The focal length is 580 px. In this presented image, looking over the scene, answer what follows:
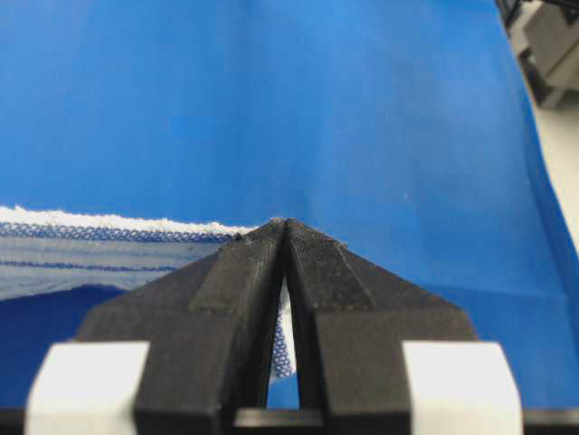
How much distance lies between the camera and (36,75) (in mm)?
337

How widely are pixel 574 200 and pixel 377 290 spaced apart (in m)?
1.363

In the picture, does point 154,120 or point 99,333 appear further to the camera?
point 154,120

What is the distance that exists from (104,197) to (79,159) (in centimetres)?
2.8

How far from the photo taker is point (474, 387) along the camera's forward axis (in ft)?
0.254

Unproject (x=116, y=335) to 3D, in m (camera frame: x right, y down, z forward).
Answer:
(-0.025, 0.019, 0.088)

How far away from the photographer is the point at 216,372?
3.18 inches

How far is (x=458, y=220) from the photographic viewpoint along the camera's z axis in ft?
1.206

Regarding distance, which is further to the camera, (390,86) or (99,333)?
(390,86)

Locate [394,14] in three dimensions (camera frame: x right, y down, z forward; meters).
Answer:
(0.092, -0.159, 0.460)

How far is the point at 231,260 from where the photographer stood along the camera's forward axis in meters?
0.121

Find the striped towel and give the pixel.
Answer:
(109, 249)

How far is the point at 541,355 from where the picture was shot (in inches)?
13.02

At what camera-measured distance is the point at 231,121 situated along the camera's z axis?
359mm

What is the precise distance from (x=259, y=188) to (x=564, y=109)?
137.9 cm

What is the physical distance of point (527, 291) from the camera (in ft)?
1.157

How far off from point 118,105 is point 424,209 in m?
0.199

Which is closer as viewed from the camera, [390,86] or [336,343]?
[336,343]
